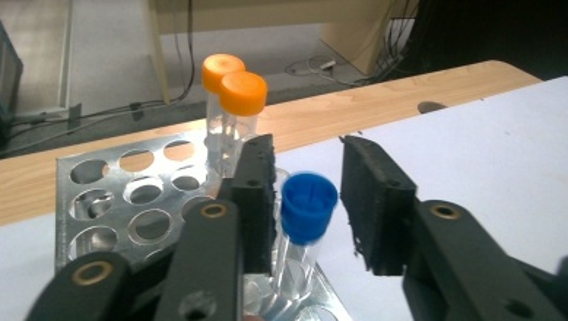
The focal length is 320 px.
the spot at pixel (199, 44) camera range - 200 centimeters
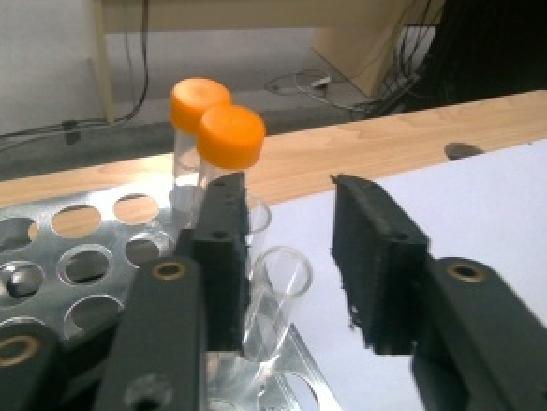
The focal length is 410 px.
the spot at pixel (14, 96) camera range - 150 centimeters
